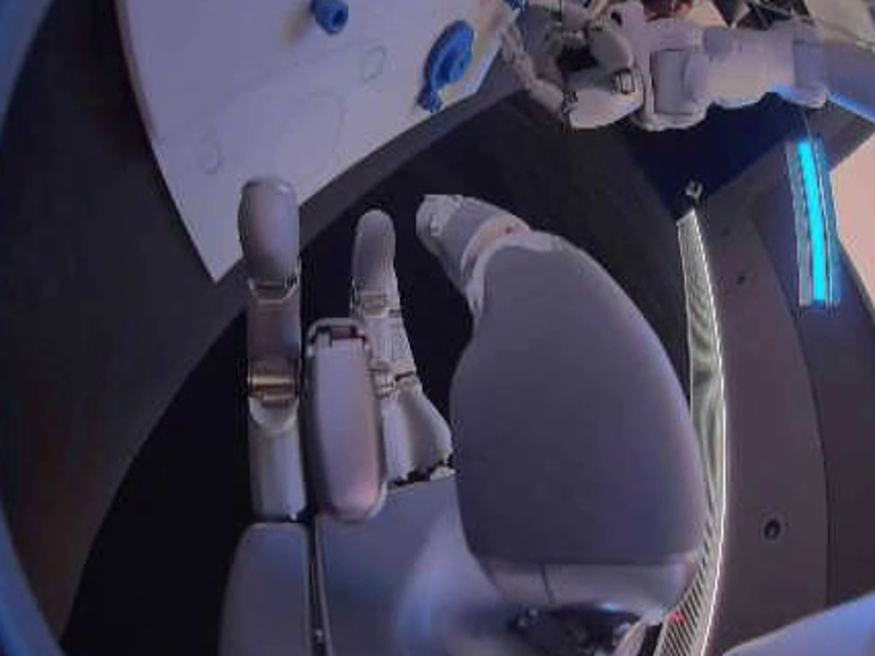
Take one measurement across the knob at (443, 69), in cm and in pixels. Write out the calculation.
Physical size ≈ 7.9 cm
Endpoints: (423, 110), (467, 23)
Apparent size = √((467 - 423)² + (110 - 23)²) = 97 px
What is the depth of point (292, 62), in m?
0.098
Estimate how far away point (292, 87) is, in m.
0.110
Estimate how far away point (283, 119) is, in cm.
12.1
